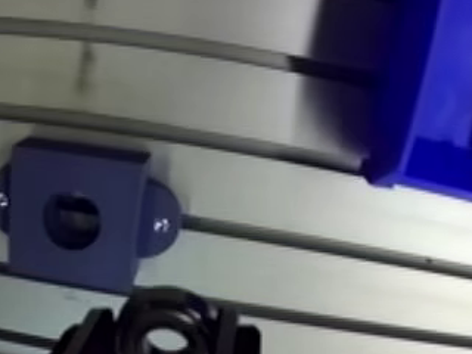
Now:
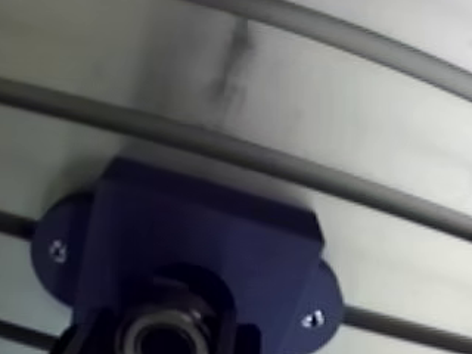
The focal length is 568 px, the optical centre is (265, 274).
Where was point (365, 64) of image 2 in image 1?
[164, 53]
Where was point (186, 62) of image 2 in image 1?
[60, 73]
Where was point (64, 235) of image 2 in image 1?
[2, 188]
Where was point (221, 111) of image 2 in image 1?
[85, 99]
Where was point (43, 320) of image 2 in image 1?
[0, 254]
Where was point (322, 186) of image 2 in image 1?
[157, 137]
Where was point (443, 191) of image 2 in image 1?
[236, 125]
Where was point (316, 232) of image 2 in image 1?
[144, 161]
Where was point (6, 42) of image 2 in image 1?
out of view
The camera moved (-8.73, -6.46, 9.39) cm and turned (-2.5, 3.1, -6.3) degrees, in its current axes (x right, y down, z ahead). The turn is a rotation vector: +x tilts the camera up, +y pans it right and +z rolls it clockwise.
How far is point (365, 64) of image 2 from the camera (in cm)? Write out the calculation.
Same point in image 1: (164, 53)
Lens distortion: too large to triangulate
Depth: about 17.7 cm
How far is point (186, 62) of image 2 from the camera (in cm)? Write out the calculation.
Same point in image 1: (60, 73)
Lens distortion: too large to triangulate
Depth: about 17.4 cm
